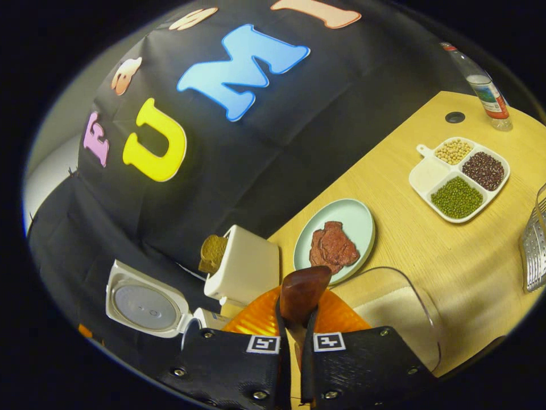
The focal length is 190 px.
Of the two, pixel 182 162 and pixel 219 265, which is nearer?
pixel 219 265

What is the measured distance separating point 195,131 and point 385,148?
549mm

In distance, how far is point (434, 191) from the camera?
0.198 m

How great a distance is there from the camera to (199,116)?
0.465m

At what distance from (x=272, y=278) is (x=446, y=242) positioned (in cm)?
36.9

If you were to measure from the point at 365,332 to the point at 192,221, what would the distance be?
2.428ft

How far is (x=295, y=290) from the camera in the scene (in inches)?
3.16

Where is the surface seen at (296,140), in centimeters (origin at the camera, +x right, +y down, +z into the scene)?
(6.2, -20.1, 47.5)

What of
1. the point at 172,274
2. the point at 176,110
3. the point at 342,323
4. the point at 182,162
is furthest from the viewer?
the point at 172,274

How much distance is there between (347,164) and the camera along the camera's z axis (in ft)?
1.601

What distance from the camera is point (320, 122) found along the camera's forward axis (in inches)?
17.03

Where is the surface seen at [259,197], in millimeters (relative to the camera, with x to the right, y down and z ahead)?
(-44, -26, 599)

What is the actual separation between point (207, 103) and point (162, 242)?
718mm

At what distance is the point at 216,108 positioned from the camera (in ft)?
1.469

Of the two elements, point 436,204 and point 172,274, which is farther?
point 172,274

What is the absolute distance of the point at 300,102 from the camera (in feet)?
1.346

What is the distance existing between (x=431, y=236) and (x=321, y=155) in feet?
1.253

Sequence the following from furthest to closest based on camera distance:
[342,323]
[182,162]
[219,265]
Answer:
[182,162] → [219,265] → [342,323]

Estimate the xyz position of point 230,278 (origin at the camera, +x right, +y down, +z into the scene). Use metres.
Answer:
(-0.093, 0.173, 0.347)

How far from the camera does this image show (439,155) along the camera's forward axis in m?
0.210

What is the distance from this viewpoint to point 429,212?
0.659 feet

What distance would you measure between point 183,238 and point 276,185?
51.8 centimetres

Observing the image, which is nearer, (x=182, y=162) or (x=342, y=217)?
(x=342, y=217)
